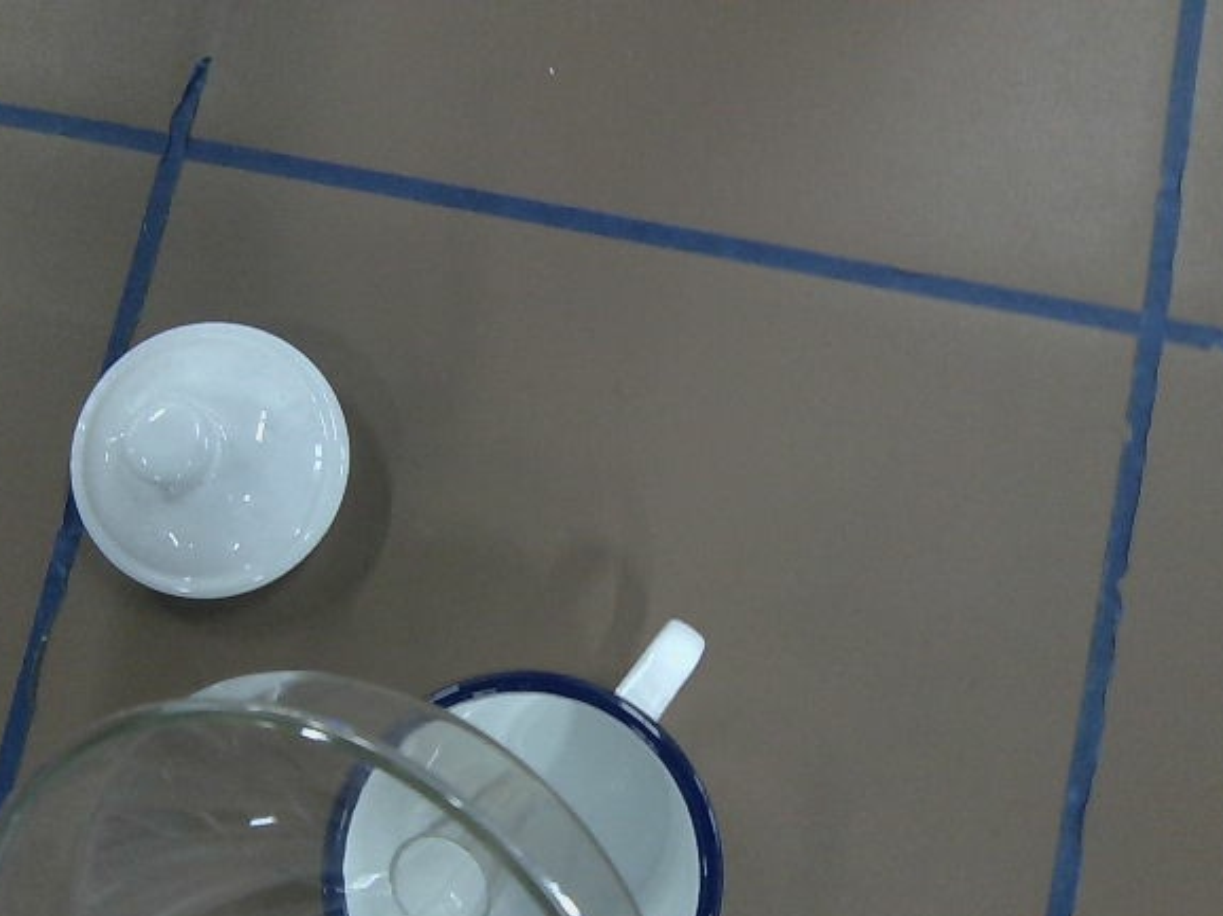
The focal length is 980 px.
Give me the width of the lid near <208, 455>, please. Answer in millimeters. 106 mm
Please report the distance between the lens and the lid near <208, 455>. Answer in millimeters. 373 mm
